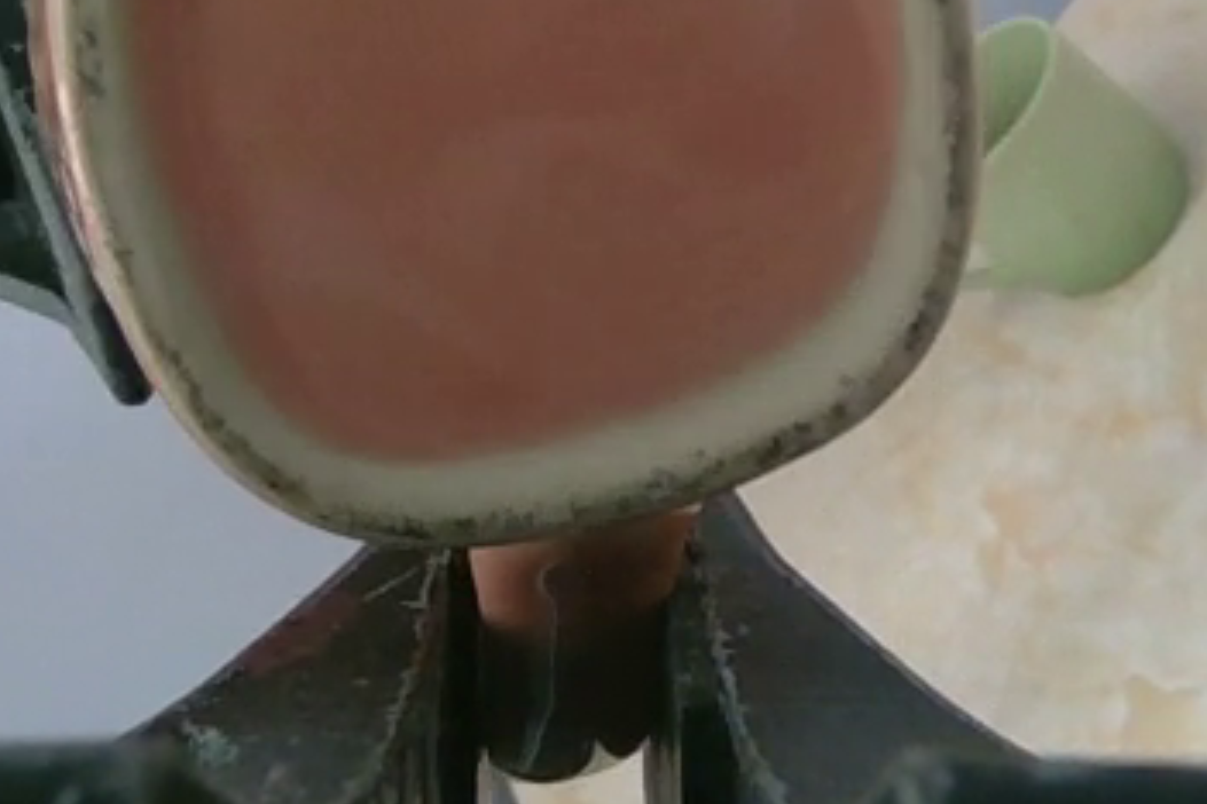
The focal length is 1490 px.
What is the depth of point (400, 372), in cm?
8.1
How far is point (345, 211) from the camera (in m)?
0.08
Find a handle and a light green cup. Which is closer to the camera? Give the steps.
Handle: at (582, 603), depth ≈ 10.3 cm
Light green cup: at (1064, 156), depth ≈ 57.3 cm
Depths: 10.3 < 57.3
Closer: handle
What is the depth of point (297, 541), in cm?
77.4
